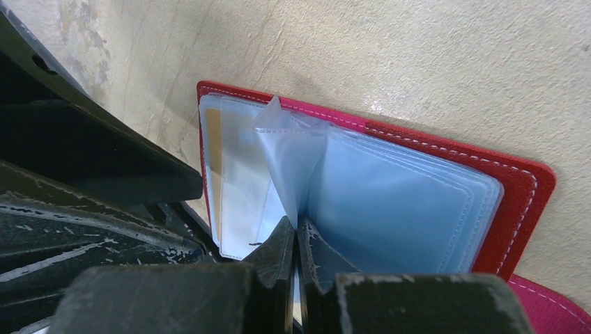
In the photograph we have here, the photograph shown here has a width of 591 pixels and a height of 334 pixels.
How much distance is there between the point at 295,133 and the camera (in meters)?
0.115

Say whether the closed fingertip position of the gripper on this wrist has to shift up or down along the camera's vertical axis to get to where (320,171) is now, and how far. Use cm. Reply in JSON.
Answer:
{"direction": "up", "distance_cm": 2.6}

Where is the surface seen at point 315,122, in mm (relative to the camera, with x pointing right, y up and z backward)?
(6, 20, -124)

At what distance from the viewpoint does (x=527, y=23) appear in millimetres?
79

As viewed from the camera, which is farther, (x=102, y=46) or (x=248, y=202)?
(x=102, y=46)

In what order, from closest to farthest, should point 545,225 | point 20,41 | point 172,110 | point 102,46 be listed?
point 545,225, point 20,41, point 172,110, point 102,46

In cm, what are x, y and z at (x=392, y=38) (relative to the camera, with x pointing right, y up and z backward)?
(3.0, 4.4, -10.0)

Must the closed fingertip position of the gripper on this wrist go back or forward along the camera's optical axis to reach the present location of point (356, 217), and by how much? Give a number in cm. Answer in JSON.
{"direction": "back", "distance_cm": 2.8}

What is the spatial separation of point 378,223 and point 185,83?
13.6 cm

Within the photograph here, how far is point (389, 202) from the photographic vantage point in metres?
0.110

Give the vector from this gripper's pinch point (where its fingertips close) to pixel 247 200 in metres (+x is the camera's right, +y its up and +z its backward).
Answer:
(-0.026, 0.011, -0.009)

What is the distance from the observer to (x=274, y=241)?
103mm

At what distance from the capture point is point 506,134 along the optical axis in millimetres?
90

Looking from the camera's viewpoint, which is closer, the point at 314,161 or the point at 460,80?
the point at 460,80

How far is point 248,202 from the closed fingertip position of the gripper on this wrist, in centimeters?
2.9

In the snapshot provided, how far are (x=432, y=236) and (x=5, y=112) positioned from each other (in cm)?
16.0

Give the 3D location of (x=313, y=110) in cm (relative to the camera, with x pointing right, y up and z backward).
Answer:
(0.5, 2.5, -12.5)

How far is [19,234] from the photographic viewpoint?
0.085 metres

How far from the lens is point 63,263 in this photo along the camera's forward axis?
0.311 ft

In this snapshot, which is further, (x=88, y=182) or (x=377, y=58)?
(x=88, y=182)

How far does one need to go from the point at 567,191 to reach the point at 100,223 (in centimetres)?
13.8

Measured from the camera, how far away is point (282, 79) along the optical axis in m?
0.133

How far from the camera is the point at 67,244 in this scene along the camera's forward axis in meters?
0.092

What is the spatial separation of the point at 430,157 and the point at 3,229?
12.9cm

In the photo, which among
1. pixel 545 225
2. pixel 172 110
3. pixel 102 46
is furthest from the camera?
pixel 102 46

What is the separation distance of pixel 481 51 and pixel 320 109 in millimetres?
59

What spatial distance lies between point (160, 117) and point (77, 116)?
91 millimetres
